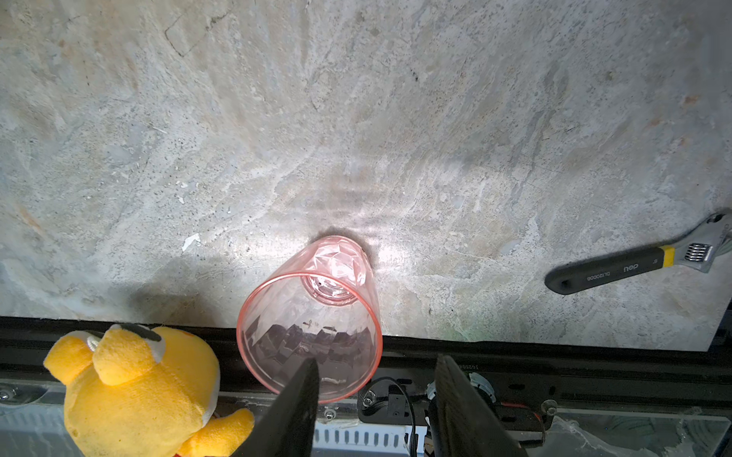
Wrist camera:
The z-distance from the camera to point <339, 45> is 19 centimetres.
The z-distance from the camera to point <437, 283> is 24 centimetres.
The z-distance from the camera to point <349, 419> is 27 centimetres.
